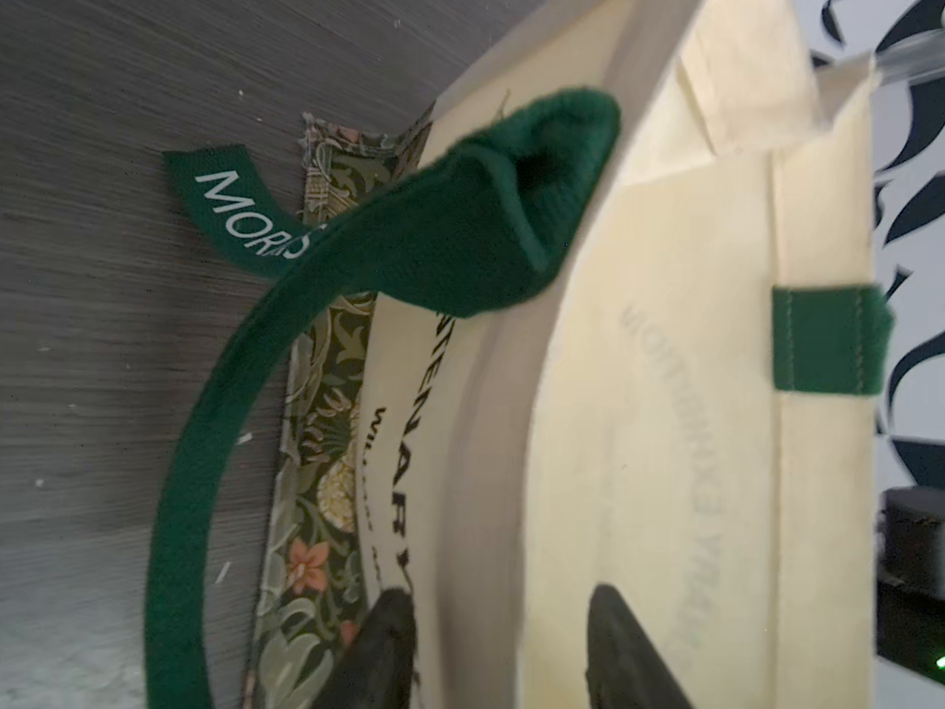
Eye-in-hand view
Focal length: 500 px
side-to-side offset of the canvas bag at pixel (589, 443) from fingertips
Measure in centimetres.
Right: 4.7 cm.
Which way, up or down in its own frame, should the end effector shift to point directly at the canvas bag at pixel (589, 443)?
Down.
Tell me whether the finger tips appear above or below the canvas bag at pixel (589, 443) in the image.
Below.
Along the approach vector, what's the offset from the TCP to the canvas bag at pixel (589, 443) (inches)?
4.4 in.
